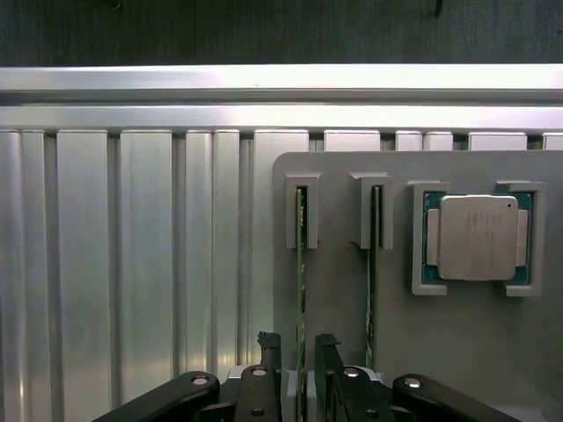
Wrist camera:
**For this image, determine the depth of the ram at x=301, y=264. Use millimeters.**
171 millimeters.

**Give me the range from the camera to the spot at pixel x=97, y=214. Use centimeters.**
21 centimeters.

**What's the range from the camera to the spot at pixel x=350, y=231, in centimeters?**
19 centimeters.

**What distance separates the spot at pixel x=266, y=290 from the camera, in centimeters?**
20 centimeters.

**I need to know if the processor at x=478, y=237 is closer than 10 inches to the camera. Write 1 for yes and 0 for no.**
1

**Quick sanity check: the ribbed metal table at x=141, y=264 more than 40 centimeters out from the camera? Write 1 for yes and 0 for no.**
0

